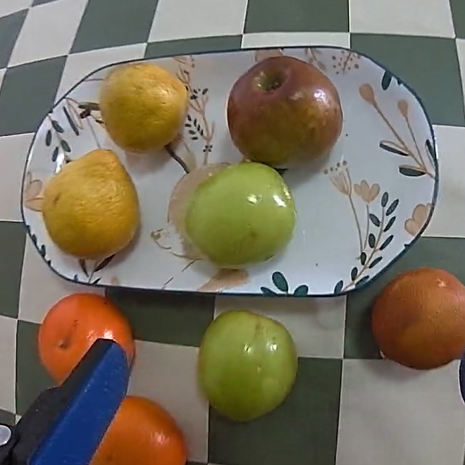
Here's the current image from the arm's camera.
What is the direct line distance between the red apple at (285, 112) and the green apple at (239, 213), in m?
About 0.057 metres.
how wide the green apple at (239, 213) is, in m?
About 0.056 metres.
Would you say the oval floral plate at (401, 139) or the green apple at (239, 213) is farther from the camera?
The oval floral plate.
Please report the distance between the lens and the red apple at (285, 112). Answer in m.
About 0.218 metres.
